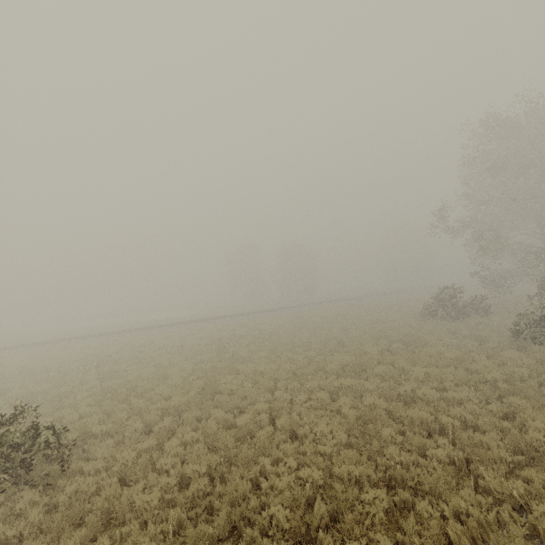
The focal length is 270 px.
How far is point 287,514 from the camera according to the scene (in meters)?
5.09

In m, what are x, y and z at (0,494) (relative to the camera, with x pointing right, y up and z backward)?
(-6.34, -5.17, -6.35)

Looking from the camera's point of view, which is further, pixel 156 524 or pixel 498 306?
pixel 498 306

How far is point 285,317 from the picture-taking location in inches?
1257

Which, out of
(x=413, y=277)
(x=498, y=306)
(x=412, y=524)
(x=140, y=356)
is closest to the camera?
(x=412, y=524)

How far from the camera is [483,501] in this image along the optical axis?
501 centimetres

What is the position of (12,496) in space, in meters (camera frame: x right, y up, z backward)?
(-6.11, -5.27, -6.40)

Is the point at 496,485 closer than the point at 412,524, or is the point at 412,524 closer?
the point at 412,524

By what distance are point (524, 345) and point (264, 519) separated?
51.7ft

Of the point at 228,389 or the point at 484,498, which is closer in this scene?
the point at 484,498

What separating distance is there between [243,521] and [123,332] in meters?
29.9

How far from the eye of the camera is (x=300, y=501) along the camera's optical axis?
582 centimetres

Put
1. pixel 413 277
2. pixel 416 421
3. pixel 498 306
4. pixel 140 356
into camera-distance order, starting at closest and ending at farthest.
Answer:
pixel 416 421 < pixel 140 356 < pixel 498 306 < pixel 413 277

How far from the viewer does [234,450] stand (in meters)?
7.55

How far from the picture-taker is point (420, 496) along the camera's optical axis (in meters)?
5.74

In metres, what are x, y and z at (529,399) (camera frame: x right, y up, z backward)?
(8.14, -4.04, -8.64)

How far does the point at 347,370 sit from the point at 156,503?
9217 mm
